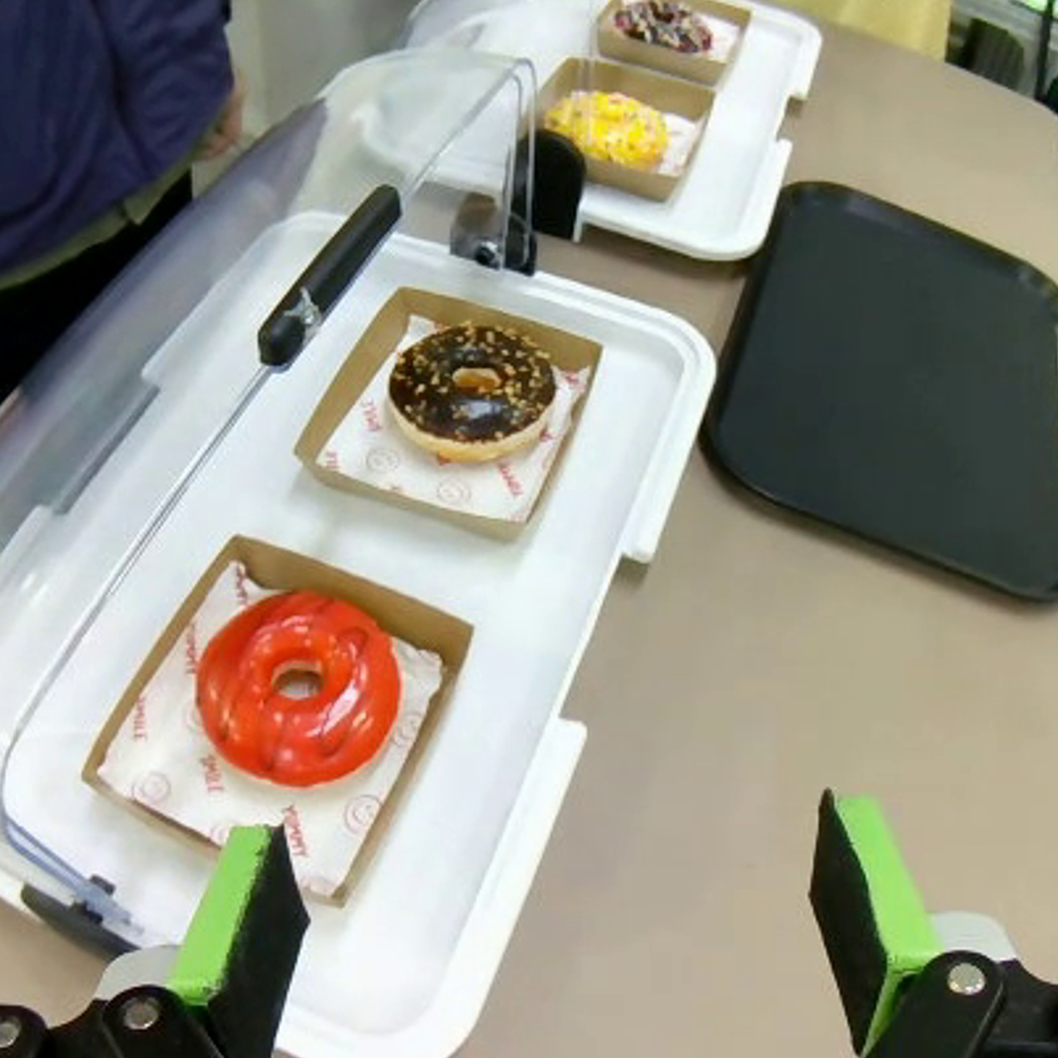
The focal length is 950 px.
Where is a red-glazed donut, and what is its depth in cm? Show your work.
Position in the image: (285, 740)
Edges: (198, 689), (398, 689)
Apparent span = 398 - 198 = 200 px
Physical span ~ 8.9 cm
Distance from the camera = focal length * physical span / apparent span = 950 * 8.9 / 200 = 42.3 cm
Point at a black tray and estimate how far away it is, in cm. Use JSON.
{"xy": [898, 388], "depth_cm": 58.9}
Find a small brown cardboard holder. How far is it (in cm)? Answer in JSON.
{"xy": [275, 569], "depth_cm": 45.5}
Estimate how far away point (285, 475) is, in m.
0.52
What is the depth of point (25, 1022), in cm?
8.8
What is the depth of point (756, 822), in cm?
42.5
